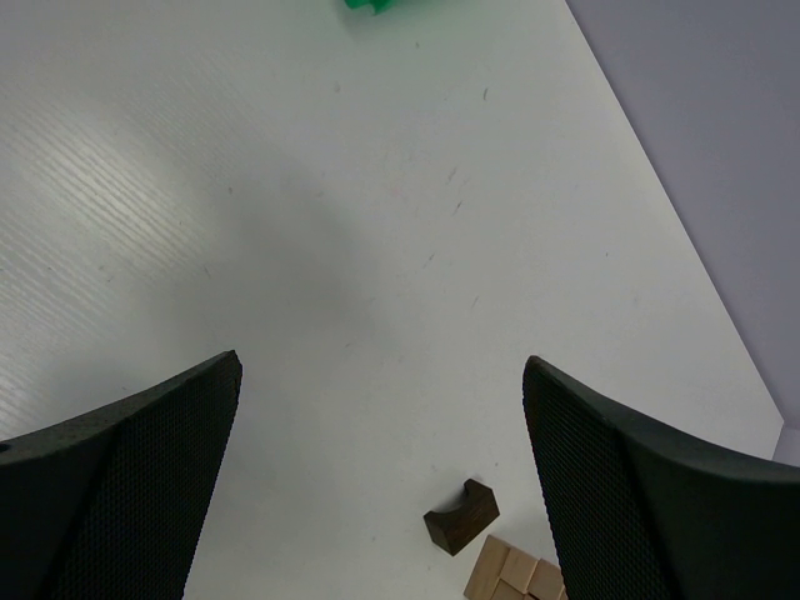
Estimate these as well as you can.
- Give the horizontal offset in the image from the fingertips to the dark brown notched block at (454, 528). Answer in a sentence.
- It's 5.3 cm right.
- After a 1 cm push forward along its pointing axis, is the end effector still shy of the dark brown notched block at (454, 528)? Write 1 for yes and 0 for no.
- 1
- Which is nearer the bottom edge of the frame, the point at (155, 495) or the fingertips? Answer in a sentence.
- The point at (155, 495) is nearer the bottom of the frame than the fingertips.
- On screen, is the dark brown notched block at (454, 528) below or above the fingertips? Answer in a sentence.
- The dark brown notched block at (454, 528) appears below the fingertips in the image.
